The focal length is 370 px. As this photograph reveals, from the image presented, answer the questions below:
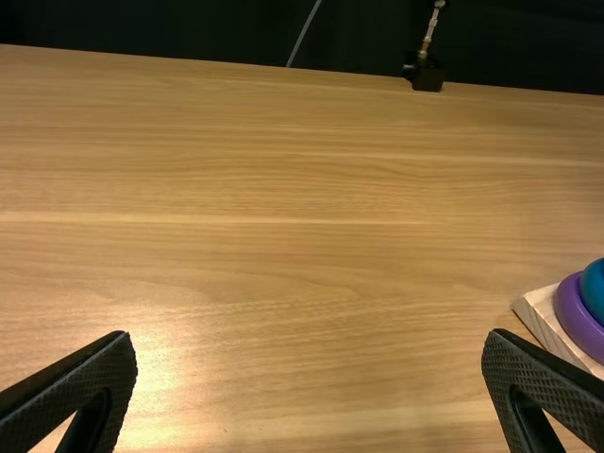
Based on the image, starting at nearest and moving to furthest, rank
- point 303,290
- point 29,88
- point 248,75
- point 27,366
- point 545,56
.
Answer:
point 27,366, point 303,290, point 29,88, point 248,75, point 545,56

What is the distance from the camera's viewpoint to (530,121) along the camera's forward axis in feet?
1.77

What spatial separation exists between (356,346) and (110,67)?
489 millimetres

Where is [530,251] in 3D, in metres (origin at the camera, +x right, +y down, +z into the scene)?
(0.200, 0.024, 0.324)

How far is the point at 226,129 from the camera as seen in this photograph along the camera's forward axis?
41.2cm

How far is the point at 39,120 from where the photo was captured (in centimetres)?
38.0

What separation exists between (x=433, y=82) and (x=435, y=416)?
50.0 centimetres

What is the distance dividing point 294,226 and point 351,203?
0.06 meters

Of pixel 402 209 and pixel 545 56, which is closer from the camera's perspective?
pixel 402 209

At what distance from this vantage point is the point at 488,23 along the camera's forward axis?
0.67m

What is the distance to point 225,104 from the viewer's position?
45.5 centimetres

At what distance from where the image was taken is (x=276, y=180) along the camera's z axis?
353 mm

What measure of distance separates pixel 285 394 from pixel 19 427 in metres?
0.17

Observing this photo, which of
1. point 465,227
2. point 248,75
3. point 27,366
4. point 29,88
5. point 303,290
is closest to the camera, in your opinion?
point 27,366

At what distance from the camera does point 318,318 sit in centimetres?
24.7

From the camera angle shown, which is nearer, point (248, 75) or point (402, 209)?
point (402, 209)

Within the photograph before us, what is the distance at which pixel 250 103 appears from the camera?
1.529 ft

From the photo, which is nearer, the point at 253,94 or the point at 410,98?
the point at 253,94

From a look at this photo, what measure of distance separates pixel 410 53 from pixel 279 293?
0.51 meters

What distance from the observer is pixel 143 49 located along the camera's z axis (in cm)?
55.0

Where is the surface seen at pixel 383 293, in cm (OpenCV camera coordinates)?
(5.7, 5.0, 27.0)

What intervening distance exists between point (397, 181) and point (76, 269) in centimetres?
29.2

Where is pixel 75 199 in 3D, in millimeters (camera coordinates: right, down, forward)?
(-189, -21, 301)
